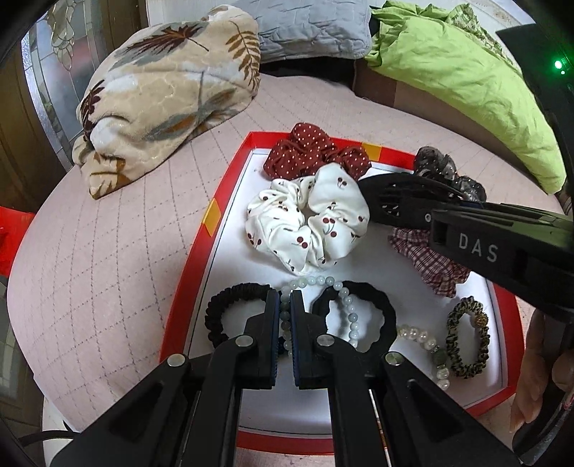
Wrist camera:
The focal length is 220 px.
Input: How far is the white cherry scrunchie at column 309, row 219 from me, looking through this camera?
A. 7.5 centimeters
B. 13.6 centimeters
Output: B
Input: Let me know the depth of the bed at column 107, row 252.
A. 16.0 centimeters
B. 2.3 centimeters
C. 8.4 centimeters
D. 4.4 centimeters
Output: A
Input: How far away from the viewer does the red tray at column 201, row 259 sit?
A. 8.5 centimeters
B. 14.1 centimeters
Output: B
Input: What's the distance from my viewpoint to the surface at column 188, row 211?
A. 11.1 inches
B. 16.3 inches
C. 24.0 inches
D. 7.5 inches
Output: D
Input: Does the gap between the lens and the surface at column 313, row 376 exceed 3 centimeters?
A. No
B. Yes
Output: B
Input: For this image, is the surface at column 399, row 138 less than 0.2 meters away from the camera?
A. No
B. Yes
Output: A
